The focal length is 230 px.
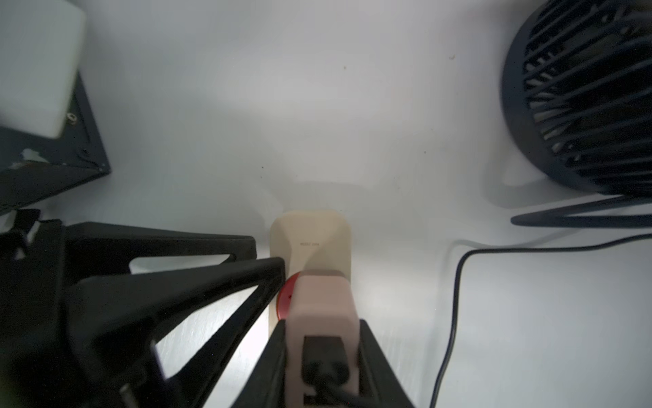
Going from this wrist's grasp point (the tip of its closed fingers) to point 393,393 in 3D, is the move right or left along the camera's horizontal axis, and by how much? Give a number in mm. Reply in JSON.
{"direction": "right", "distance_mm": 18}

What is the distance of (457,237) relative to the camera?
147mm

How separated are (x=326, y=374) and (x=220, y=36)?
0.580ft

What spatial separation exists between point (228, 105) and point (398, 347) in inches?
7.14

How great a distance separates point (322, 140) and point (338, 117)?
1.7 cm

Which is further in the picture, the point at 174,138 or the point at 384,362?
the point at 174,138

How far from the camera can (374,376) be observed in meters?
0.06

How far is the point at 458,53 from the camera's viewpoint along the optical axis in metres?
0.15

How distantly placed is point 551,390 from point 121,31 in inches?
13.80

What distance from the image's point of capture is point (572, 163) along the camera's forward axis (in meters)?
0.13

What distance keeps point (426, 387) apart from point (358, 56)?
7.99 inches

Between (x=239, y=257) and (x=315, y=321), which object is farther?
(x=239, y=257)

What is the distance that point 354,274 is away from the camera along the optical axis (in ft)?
0.48

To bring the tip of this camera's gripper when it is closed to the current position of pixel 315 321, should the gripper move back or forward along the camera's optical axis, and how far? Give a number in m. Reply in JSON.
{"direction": "back", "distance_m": 0.019}

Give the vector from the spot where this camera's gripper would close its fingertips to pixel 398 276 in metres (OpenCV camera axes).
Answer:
(0.049, -0.006, 0.052)

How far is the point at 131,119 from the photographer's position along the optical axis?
145mm

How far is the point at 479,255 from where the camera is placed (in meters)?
0.15

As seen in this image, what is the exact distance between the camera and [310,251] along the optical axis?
119mm

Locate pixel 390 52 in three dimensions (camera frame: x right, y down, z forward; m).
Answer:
(0.045, -0.088, 0.146)

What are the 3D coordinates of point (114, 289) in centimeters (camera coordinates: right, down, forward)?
(-5.8, 2.3, 6.5)

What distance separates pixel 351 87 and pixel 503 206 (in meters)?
0.12

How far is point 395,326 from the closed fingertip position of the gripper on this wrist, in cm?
7.5

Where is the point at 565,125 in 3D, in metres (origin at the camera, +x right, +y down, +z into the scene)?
(0.137, -0.039, 0.128)

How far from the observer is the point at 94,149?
0.461 feet

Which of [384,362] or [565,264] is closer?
[384,362]
